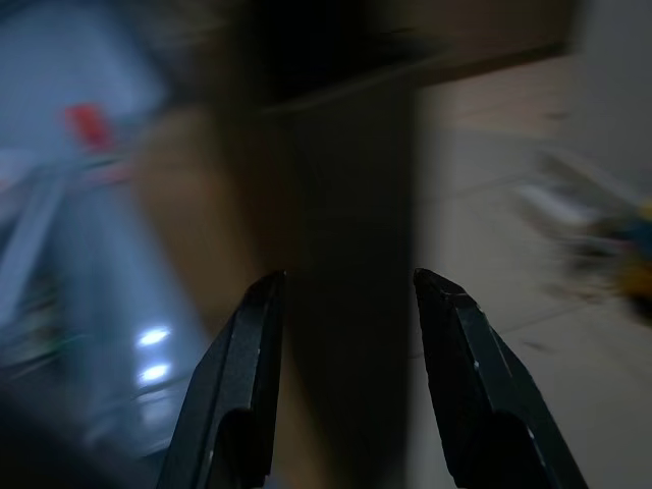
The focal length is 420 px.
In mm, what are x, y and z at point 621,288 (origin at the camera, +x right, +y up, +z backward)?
(645, -98, -901)

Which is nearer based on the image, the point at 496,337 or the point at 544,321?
the point at 496,337

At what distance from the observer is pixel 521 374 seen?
73mm

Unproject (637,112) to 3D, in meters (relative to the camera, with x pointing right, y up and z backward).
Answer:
(0.687, 0.291, -0.913)

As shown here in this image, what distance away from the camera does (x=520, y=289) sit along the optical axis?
0.938 metres

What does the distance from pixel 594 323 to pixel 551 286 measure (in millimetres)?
111

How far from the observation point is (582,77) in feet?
3.327

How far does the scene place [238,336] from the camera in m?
0.079

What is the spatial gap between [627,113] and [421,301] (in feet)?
3.622

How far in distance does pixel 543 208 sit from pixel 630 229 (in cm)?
19.7

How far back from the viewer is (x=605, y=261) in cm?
93.1

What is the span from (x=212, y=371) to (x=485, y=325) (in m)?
0.053

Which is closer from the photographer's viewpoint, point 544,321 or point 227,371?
point 227,371

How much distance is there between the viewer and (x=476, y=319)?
0.271ft

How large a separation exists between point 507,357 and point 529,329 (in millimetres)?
914

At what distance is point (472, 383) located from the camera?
0.235ft

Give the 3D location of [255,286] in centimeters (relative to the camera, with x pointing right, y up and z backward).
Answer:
(-1.7, -1.0, -9.6)

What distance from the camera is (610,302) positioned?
0.908 meters

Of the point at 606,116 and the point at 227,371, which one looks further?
the point at 606,116

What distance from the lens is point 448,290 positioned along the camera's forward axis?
9.3 cm
